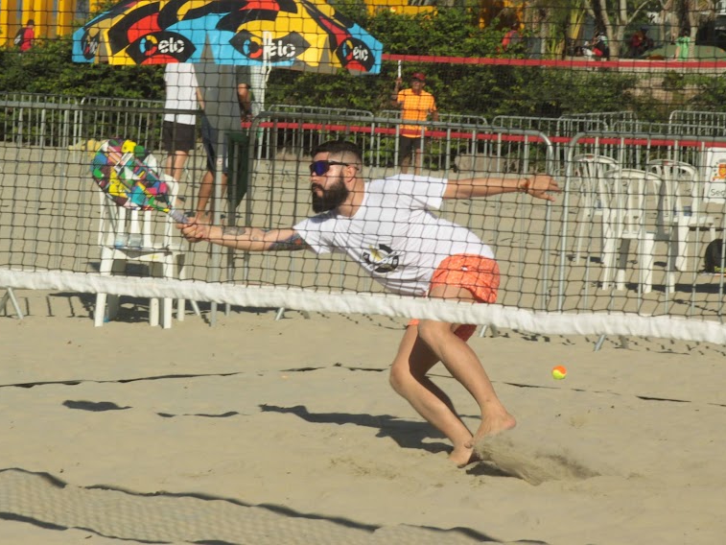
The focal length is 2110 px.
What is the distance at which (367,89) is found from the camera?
2563 centimetres

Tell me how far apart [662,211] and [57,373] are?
25.3 feet

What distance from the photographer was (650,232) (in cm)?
2004

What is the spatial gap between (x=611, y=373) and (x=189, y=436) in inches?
156

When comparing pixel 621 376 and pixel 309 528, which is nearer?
pixel 309 528

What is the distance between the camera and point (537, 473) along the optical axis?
8776 millimetres

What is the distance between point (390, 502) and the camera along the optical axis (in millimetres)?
8336

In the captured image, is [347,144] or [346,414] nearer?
[347,144]

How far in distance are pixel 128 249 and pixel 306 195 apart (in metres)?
11.3

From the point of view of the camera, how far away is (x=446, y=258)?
29.3 feet

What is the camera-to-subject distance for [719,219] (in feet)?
78.7

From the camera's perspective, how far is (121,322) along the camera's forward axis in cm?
1553

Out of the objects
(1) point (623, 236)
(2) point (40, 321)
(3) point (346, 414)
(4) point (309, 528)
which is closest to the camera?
(4) point (309, 528)

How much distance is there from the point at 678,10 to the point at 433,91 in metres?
11.6

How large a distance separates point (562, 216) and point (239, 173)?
2395mm

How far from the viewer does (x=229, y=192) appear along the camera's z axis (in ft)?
50.8

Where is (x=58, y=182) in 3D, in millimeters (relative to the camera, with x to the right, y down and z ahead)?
(-4083, -1201, 28236)

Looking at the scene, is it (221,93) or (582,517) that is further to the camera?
(221,93)

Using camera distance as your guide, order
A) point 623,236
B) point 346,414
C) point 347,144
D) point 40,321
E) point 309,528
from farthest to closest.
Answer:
point 623,236
point 40,321
point 346,414
point 347,144
point 309,528

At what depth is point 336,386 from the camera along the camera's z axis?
40.7 feet

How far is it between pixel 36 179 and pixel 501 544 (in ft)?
71.3

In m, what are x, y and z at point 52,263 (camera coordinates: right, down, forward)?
(-2.82, -0.08, 19.12)

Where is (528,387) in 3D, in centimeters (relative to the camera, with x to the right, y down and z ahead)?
(98, 68, 1249)
